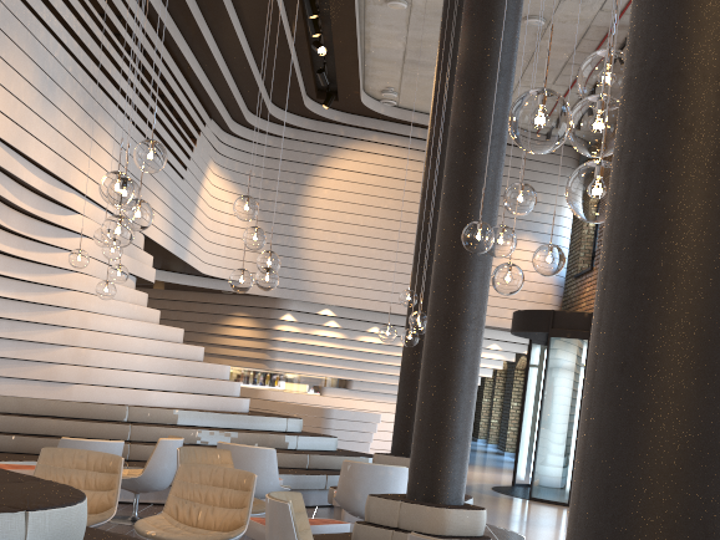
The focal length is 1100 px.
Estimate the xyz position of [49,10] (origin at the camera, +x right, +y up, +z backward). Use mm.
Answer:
(-2471, 2039, -9200)

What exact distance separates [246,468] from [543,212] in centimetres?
1194

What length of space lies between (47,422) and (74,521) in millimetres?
7273

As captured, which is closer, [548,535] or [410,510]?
[410,510]

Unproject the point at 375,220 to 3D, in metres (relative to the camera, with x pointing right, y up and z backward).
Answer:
(0.28, 0.84, -19.50)

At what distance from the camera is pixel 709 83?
1575mm

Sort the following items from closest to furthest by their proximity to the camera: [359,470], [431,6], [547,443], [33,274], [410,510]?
[410,510]
[359,470]
[33,274]
[431,6]
[547,443]

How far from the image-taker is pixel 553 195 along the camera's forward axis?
20.2m

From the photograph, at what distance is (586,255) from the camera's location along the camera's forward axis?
67.9 ft

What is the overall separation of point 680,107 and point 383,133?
18.0 metres

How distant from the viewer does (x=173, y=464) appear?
30.4 feet

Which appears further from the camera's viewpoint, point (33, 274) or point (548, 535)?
point (548, 535)

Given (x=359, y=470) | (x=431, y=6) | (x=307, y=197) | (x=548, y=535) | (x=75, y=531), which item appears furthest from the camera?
(x=307, y=197)

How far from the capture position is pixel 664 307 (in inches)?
61.3

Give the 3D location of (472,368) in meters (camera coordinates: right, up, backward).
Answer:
(0.71, -0.62, -6.89)

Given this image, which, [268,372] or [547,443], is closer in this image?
[547,443]

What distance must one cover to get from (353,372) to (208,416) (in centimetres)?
857

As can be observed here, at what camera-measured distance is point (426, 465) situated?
6799 mm

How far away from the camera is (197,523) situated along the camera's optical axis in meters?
6.92

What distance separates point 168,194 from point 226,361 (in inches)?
235

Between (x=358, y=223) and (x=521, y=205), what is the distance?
45.7ft

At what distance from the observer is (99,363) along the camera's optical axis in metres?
11.1

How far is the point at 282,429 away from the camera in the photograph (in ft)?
41.5
